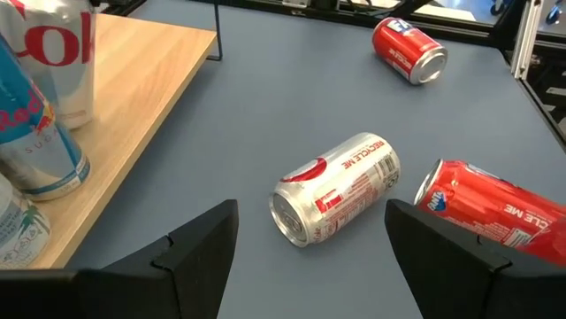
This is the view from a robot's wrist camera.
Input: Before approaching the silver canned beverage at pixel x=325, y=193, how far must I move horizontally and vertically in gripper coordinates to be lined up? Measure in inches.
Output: 0.8 in right and 1.8 in down.
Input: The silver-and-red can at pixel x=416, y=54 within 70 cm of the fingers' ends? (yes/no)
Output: Yes.
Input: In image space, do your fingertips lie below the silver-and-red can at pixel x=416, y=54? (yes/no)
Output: Yes.
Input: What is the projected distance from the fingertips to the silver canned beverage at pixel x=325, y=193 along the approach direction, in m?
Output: 0.110 m.
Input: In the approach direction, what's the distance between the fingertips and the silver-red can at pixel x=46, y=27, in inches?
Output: 4.5 in.
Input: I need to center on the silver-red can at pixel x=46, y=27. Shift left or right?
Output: Left.
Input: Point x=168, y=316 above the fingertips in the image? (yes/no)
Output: No.
